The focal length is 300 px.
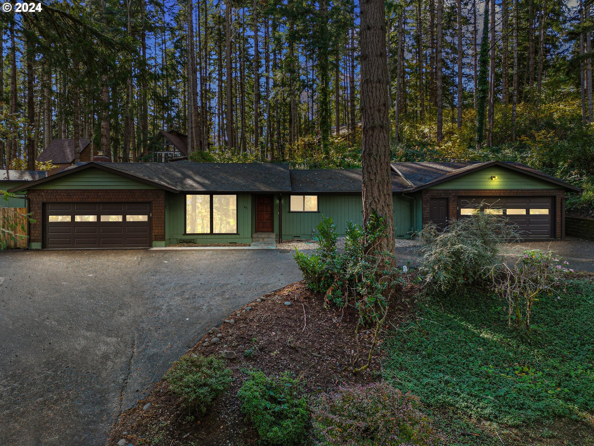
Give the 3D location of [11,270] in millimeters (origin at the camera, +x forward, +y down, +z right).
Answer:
(7574, 1183, -7147)

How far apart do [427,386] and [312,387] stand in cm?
121

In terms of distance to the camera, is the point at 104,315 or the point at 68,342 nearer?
the point at 68,342

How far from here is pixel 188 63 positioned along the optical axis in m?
17.5

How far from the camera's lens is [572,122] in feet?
50.4

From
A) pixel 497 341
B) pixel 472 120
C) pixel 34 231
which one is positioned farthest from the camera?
pixel 472 120

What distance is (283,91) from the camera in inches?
774

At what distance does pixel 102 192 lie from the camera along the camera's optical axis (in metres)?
11.1

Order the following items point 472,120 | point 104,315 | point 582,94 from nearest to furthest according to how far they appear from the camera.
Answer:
point 104,315
point 582,94
point 472,120

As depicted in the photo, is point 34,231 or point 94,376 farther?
point 34,231

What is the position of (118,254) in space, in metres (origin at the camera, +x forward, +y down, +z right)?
(10.00, 1.04, -5.89)

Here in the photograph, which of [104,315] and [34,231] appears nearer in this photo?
[104,315]

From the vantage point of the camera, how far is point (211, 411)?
273cm

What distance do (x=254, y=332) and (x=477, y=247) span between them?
3.94 meters

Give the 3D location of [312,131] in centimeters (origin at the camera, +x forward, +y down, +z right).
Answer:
(3072, -933, 159)

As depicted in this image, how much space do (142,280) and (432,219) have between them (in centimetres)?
1081

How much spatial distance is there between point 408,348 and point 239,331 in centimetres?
225

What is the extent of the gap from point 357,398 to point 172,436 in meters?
1.57

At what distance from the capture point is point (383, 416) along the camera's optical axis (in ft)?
7.35

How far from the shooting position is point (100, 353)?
3.89 metres

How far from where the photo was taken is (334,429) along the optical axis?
2.19m

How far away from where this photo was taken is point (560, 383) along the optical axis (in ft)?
10.7

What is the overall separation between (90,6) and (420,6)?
24830 millimetres
